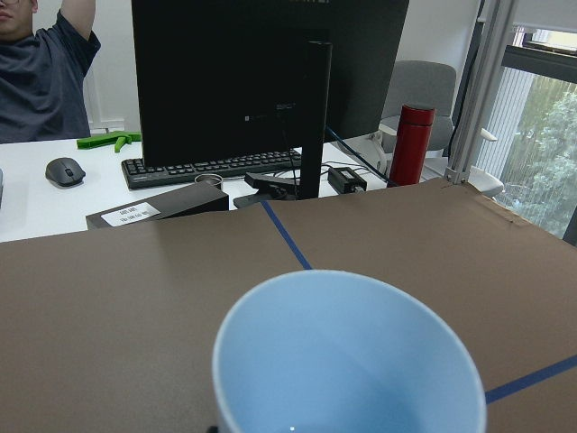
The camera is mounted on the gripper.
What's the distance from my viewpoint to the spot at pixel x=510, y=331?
I'd say 44.3 cm.
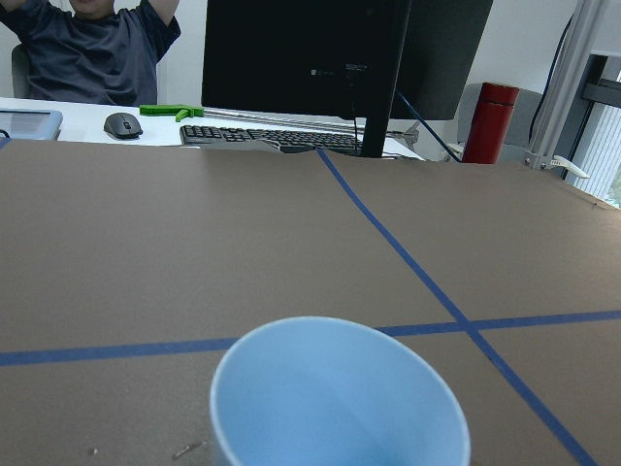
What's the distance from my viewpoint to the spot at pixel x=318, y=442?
I'd say 17.9 cm.
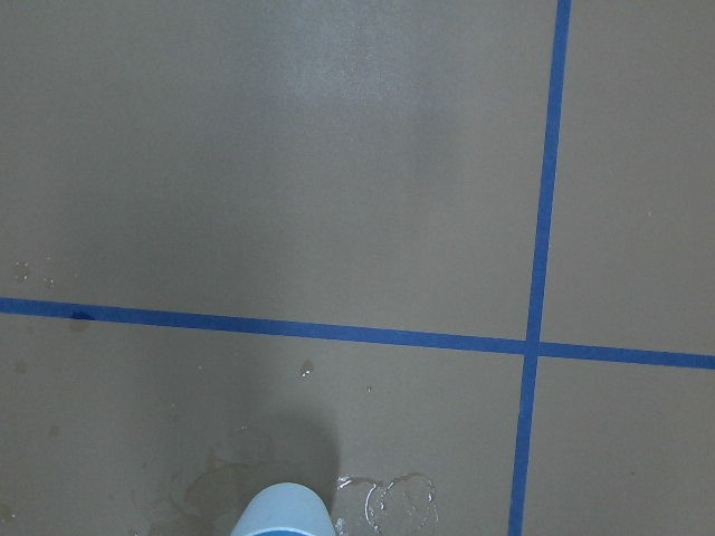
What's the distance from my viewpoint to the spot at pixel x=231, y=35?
I'd say 34.3 cm.
